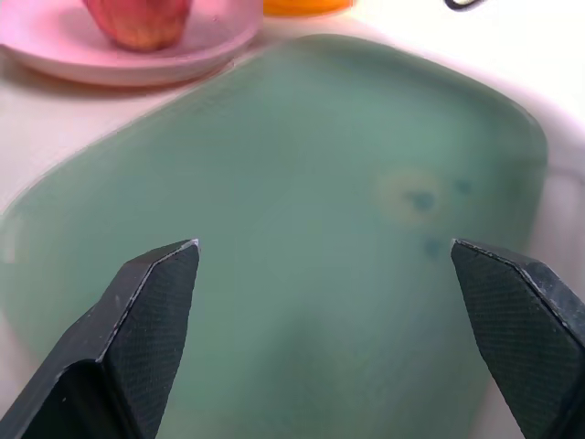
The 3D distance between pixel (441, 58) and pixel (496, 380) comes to 298 mm.
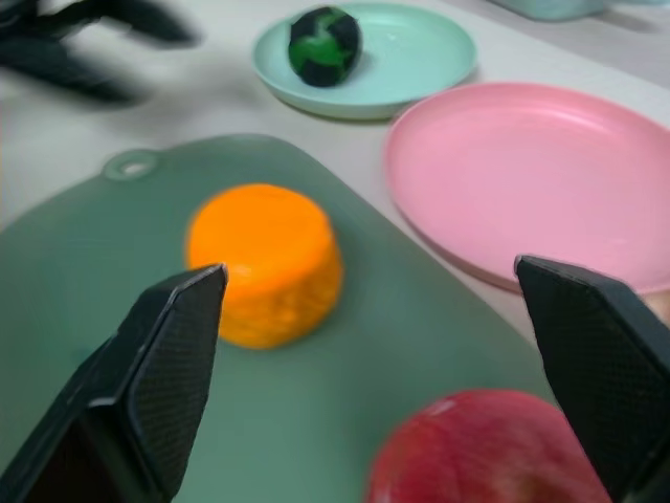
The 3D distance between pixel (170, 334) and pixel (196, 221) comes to 114 mm.
